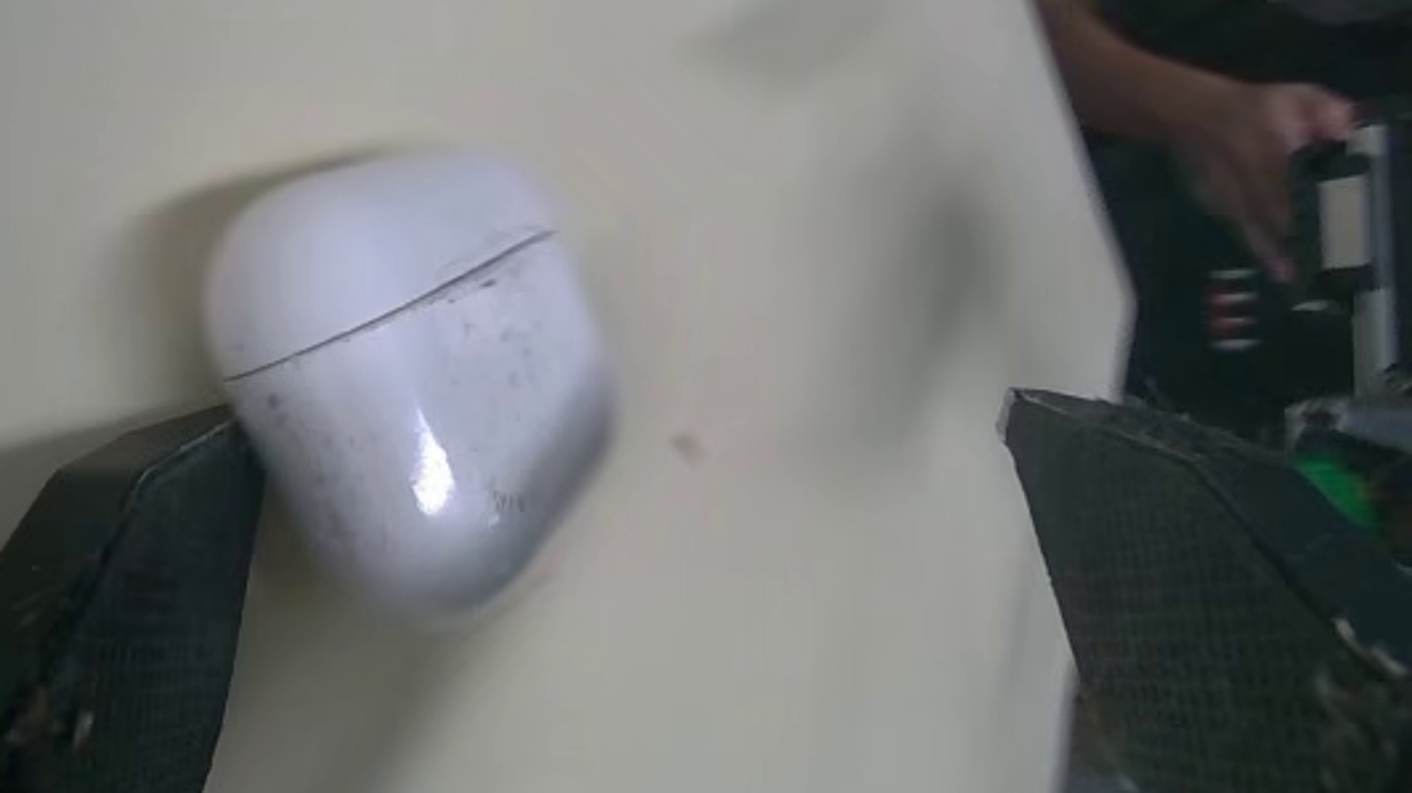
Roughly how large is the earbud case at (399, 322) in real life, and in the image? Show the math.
Physical size ≈ 4.1 cm
Opposite edges: (324, 173), (523, 569)
Apparent size = √((523 - 324)² + (569 - 173)²) = 443 px
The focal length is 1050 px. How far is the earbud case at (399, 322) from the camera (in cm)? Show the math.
Depth = focal length × physical size / apparent size = 1050 × 4.1 / 443 = 9.7 cm
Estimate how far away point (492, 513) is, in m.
0.093
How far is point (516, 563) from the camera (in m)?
0.098
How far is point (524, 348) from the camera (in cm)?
10.2
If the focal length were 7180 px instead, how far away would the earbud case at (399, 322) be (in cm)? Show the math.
Depth = focal length × physical size / apparent size = 7180 × 4.1 / 443 = 66.5 cm
